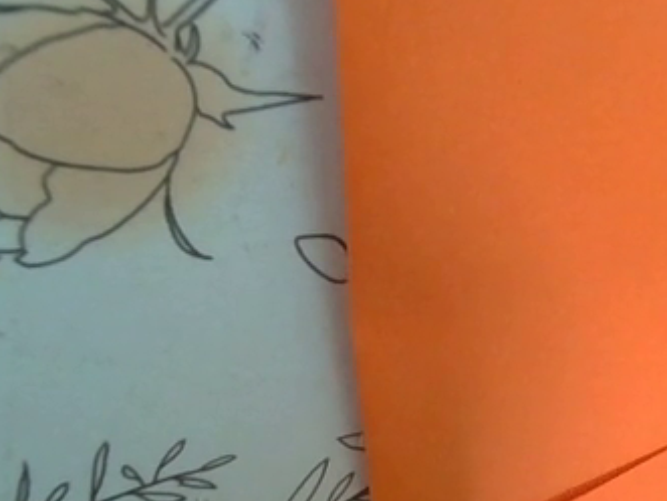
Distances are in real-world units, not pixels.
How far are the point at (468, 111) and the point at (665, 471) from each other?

5.8 cm

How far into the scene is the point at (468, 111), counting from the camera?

6.7 cm

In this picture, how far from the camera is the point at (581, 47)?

6.9 cm

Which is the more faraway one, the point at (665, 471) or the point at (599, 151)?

the point at (665, 471)

